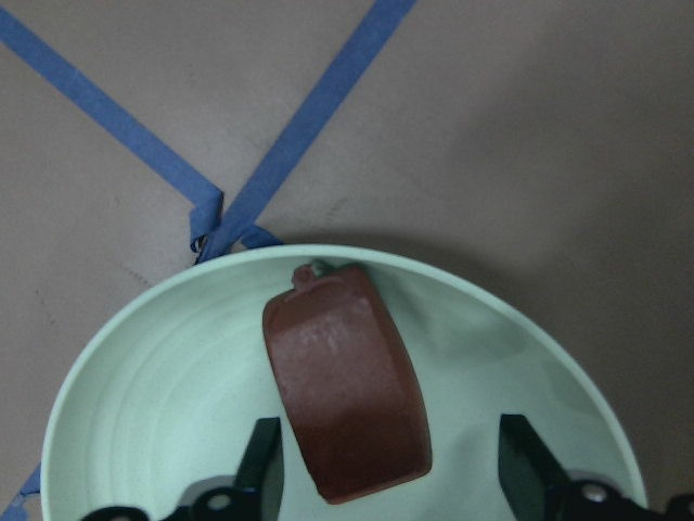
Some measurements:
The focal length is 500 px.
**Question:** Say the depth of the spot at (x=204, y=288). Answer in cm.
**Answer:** 15.6 cm

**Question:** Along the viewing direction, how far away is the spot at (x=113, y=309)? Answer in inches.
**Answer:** 7.2 in

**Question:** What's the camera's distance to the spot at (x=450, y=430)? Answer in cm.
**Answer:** 17.1 cm

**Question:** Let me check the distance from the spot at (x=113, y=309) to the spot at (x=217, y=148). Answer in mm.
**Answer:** 72 mm

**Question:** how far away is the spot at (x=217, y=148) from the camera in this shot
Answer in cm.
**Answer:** 16.6 cm

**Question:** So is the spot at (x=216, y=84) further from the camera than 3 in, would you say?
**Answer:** yes

